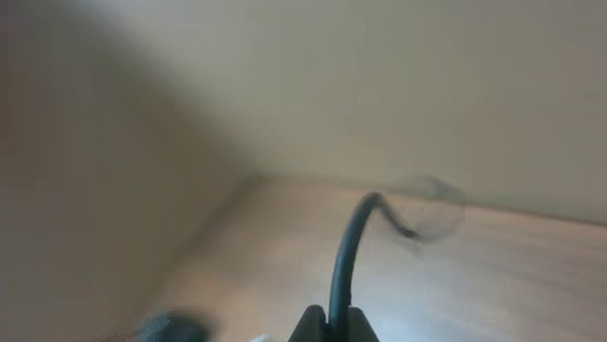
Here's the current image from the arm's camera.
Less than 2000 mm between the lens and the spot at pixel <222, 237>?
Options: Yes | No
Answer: Yes
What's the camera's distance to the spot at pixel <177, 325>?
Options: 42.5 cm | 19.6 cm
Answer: 42.5 cm
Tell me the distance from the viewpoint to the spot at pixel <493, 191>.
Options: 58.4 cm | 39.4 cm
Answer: 58.4 cm
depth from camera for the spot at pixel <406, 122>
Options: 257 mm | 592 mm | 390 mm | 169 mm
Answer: 592 mm
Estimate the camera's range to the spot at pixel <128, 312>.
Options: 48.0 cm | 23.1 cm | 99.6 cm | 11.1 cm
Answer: 99.6 cm
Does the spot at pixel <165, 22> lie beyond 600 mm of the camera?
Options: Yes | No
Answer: Yes
